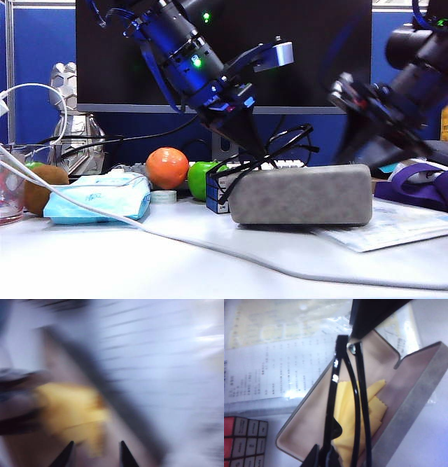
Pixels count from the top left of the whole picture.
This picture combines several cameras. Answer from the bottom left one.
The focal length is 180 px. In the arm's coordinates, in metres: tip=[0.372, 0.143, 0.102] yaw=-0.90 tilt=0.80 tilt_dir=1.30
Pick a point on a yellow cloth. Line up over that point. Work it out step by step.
Yellow cloth: pixel (73, 412)
Going straight down, the gripper lands at: (143, 422)
Gap right in the image ≈ -0.062 m
Gap up in the image ≈ 0.004 m
Image right, in the arm's axes = (cos(yaw), sin(yaw)) = (cos(-0.90), sin(-0.90)) = (0.622, -0.783)
Image up, in the arm's axes = (-sin(yaw), cos(yaw)) = (0.783, 0.622)
Move = gap right × image right + gap up × image up = -0.062 × (0.622, -0.783) + 0.004 × (0.783, 0.622) = (-0.035, 0.051) m
Target = tip + move = (0.372, 0.143) + (-0.035, 0.051) = (0.337, 0.194) m
Length of the move = √((-0.035)² + 0.051²) = 0.062 m
Lined up already (within 0.02 m)? 0.062 ≥ 0.02, so no
